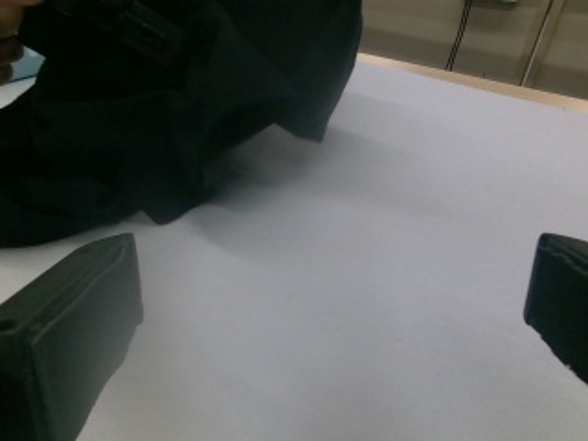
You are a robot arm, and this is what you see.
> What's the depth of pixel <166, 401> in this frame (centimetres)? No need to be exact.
15 centimetres
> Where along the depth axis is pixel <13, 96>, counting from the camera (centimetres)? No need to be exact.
36 centimetres
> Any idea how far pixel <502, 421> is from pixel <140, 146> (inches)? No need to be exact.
8 inches
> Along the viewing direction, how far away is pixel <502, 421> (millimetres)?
142 millimetres
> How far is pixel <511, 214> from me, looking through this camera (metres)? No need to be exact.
0.24 metres
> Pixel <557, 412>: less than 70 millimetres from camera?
No
